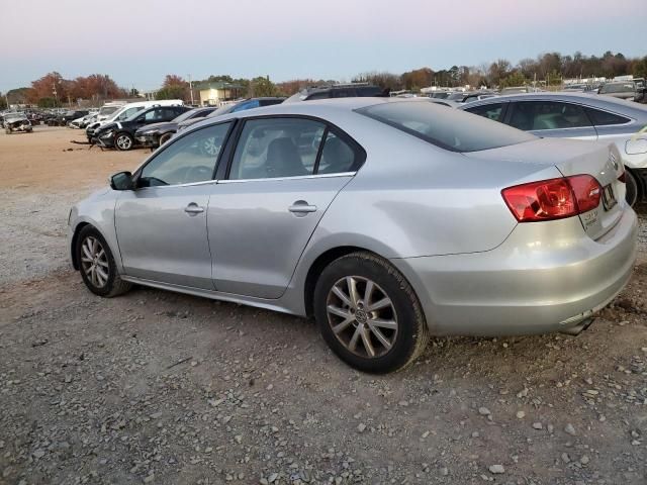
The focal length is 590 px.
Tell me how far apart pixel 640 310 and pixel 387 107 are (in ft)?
7.26

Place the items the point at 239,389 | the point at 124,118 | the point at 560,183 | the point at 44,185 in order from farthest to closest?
the point at 124,118, the point at 44,185, the point at 239,389, the point at 560,183

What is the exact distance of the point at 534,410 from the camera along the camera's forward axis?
2.99 m

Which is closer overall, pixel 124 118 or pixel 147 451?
pixel 147 451

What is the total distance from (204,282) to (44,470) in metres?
1.68

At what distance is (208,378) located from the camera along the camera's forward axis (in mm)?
3611

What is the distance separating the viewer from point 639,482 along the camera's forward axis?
2.43 m

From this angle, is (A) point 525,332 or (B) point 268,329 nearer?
(A) point 525,332

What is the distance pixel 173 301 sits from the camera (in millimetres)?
5004

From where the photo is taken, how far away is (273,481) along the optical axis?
2.66 metres

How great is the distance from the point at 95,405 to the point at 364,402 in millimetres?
1544

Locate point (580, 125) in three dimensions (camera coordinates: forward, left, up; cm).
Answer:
(693, -303, 138)

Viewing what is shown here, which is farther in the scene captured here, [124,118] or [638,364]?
[124,118]

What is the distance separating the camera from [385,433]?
2.92 metres

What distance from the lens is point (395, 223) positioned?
10.2 feet

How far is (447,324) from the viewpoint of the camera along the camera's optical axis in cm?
310

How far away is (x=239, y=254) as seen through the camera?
390 cm

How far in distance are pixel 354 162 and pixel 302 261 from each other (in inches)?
26.3

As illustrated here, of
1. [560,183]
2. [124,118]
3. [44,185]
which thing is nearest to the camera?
[560,183]

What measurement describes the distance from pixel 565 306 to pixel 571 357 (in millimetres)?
772

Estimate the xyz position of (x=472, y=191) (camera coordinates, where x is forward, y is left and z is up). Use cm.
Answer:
(290, -74, 25)

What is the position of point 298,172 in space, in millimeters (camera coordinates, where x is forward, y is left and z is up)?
(3709, 156, 443)

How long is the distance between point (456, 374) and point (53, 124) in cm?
6717
